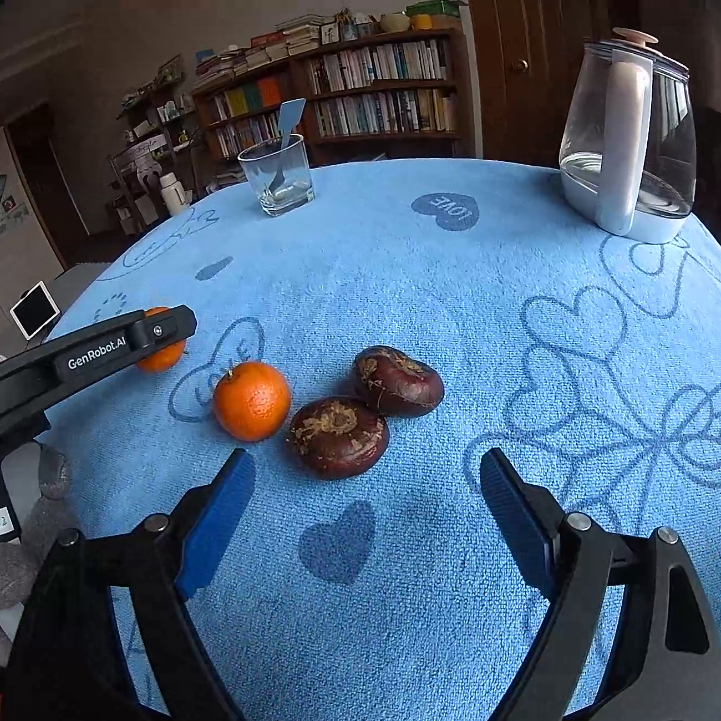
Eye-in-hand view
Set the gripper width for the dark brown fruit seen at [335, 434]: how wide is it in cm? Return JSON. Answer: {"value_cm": 3.9}
